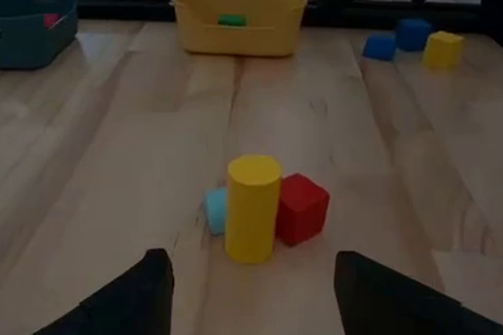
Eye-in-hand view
[request] From the camera's perspective, does the red cube at pixel (301,207) sit right or left of the hand?
[reply] Right.
[request] Is the axis the gripper points along more than 1.9 cm away from the upright cylinder block at pixel (253,207)? Return a boolean.
[reply] True
[request] gripper goes 27 cm forward, fingertips past the upright cylinder block at pixel (253,207)? Return a boolean.
[reply] True
